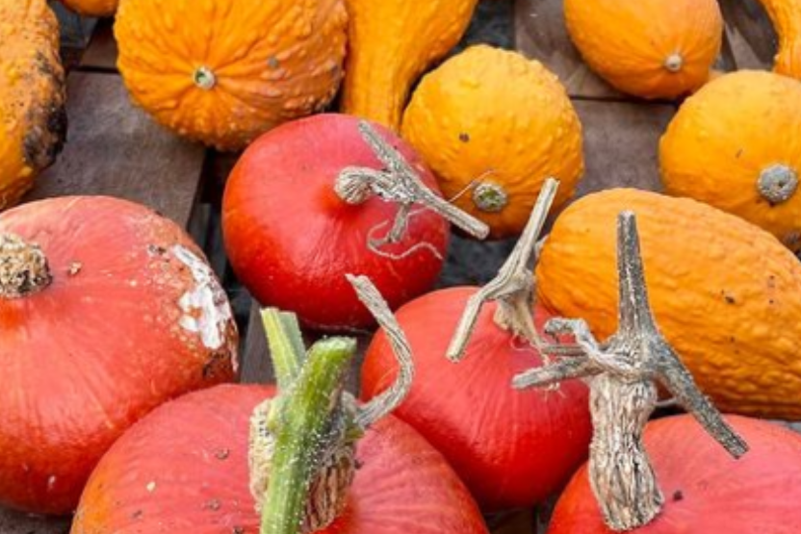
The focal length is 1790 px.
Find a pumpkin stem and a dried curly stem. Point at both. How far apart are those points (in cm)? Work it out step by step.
Pumpkin stem: at (311, 437), depth: about 74.0 cm
Dried curly stem: at (627, 392), depth: about 77.4 cm
Difference across the image: about 13.8 cm
Depth difference = 77.4 - 74.0 = 3.4 cm
Total distance = sqrt(difference across the image^2 + depth difference^2) = sqrt(13.8^2 + 3.4^2) = 14.2 cm
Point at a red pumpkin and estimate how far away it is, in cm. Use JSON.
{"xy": [59, 343], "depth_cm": 91.2}
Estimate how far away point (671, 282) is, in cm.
95.6
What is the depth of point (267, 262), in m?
1.03
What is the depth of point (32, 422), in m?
0.91
